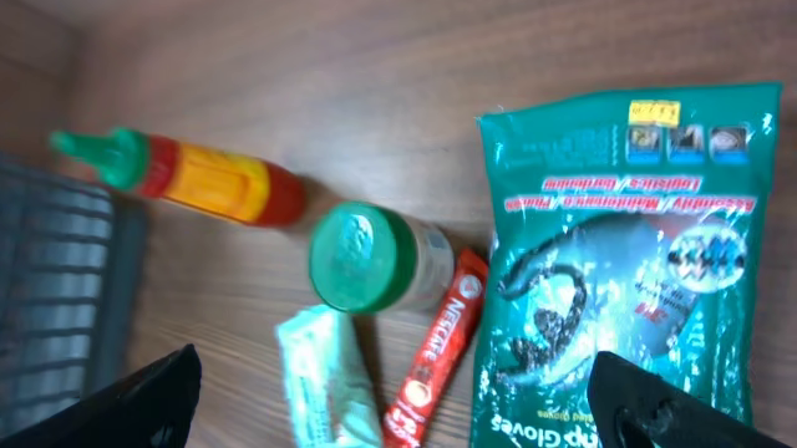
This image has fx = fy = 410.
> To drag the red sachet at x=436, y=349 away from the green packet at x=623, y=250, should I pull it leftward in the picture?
yes
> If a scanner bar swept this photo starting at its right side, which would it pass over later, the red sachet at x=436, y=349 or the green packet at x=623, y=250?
the red sachet
